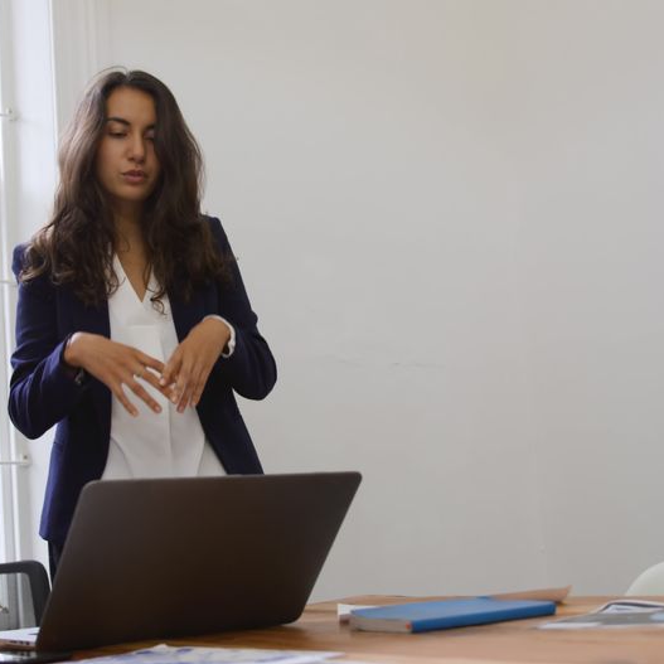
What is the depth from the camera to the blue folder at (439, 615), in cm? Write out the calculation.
Edge pixels: (347, 624), (556, 605)
Actual size across the view ≈ 21.7 cm
Size in pixels = sqrt((556 - 347)^2 + (624 - 605)^2) = 210 px
Focal length ≈ 1150 px
Depth = focal length * actual size / size in pixels = 1150 * 21.7 / 210 = 118.8 cm
